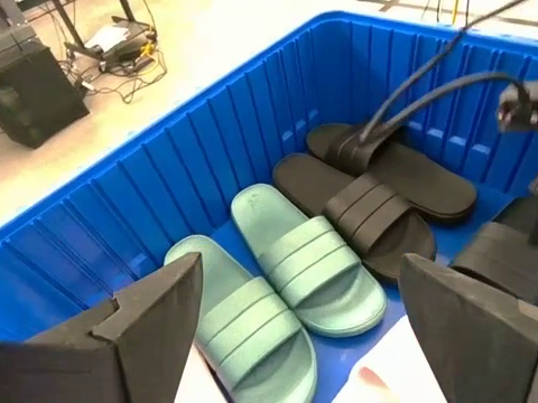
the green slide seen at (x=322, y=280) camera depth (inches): 15
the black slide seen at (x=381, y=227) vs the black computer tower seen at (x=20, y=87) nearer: black slide
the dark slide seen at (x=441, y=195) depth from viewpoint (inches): 19
